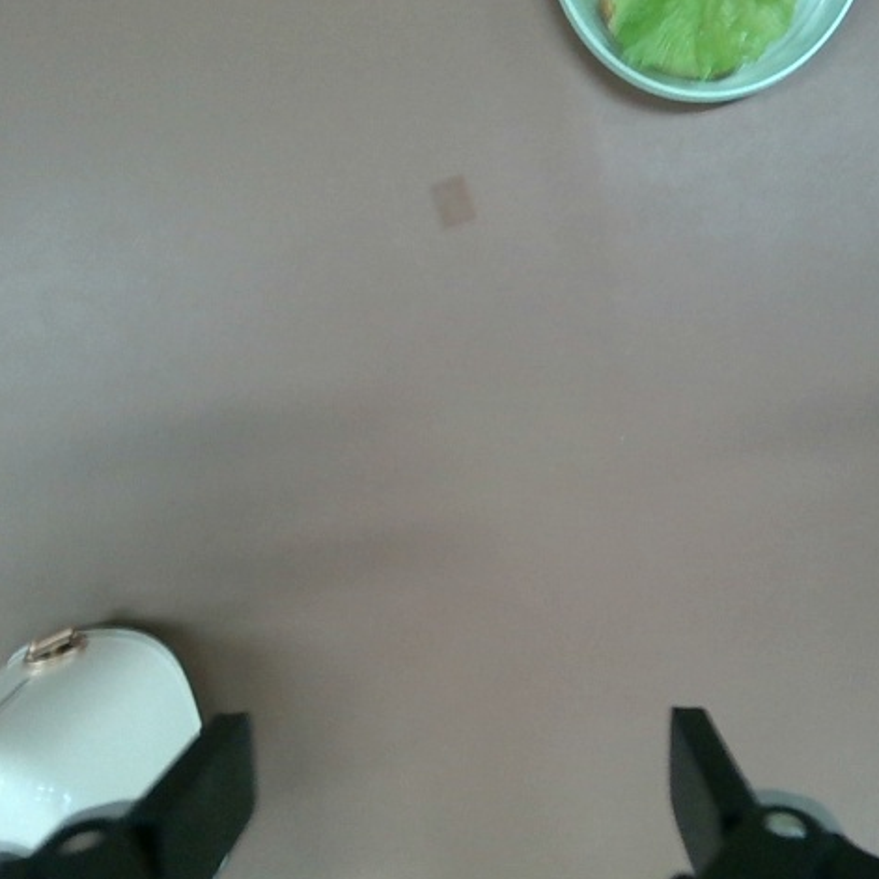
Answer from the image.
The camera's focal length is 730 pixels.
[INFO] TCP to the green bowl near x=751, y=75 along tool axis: 0.32m.
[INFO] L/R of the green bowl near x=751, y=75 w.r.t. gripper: Right.
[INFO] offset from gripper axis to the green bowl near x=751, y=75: 0.16m to the right; 0.27m up.
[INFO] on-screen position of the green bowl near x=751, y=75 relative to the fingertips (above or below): Above.
